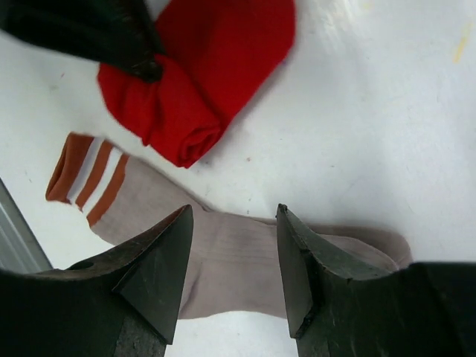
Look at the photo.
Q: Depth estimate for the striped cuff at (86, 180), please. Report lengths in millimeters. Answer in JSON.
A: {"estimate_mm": 239}
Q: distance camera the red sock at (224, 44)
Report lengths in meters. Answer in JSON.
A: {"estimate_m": 0.183}
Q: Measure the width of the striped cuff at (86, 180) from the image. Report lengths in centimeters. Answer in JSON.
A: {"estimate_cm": 4.9}
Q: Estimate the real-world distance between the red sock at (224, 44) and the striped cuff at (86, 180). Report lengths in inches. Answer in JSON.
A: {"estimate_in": 6.1}
